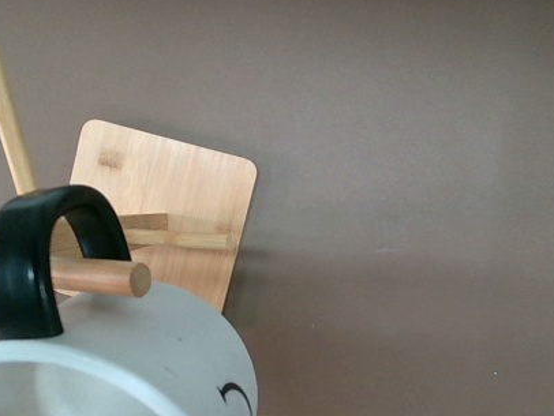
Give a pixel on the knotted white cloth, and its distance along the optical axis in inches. This photo doesn't show any knotted white cloth.
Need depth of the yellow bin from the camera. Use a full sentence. No yellow bin in view, so I can't say.
